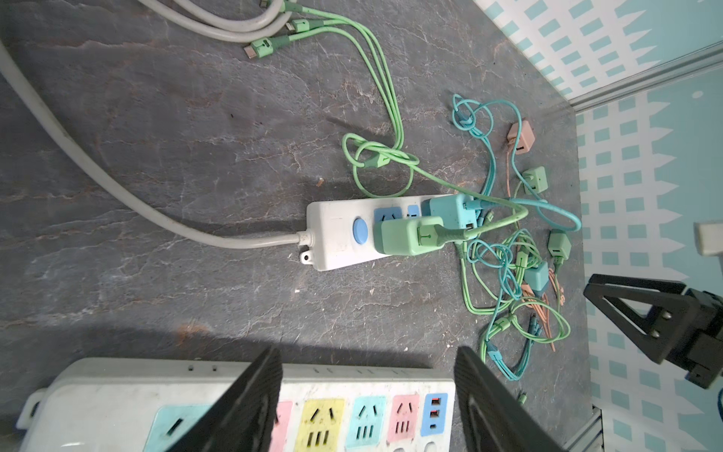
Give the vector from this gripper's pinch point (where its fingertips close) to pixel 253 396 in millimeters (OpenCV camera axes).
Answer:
(-33, 0, -18)

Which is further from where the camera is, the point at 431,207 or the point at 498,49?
the point at 498,49

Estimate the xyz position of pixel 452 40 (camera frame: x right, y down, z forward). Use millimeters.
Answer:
(126, -240, 367)

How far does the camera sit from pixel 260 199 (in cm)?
19.7

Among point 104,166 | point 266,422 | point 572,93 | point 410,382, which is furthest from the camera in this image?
point 572,93

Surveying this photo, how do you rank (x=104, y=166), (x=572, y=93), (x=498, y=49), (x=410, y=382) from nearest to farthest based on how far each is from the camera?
(x=104, y=166), (x=410, y=382), (x=498, y=49), (x=572, y=93)

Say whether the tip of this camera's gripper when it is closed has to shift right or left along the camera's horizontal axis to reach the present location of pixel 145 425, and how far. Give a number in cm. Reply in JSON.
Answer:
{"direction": "left", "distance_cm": 11.1}

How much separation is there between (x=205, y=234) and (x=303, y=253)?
0.071 meters

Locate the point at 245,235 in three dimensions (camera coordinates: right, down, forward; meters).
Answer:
(-0.090, 0.012, 0.190)

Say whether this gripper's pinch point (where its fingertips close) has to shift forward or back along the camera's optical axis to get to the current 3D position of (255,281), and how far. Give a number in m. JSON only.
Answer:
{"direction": "forward", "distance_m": 0.097}

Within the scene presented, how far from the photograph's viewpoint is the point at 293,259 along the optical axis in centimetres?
20.9

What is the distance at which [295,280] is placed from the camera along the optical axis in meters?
0.209

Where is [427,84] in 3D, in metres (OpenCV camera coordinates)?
(0.079, -0.160, 0.327)

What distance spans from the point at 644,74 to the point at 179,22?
2.968 feet

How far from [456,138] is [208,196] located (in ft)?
1.016

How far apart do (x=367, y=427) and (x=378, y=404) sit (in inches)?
0.68

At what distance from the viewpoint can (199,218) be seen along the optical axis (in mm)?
174

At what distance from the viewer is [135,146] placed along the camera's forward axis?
0.158 metres

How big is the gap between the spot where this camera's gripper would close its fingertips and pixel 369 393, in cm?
13.9

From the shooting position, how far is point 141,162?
0.159 meters

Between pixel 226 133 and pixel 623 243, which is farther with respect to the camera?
pixel 623 243

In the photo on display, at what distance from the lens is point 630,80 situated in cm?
60.9

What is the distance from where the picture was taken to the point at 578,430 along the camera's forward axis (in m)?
0.521

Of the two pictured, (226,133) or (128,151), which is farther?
(226,133)

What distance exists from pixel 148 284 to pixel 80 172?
0.229 feet

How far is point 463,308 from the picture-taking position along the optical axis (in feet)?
1.094
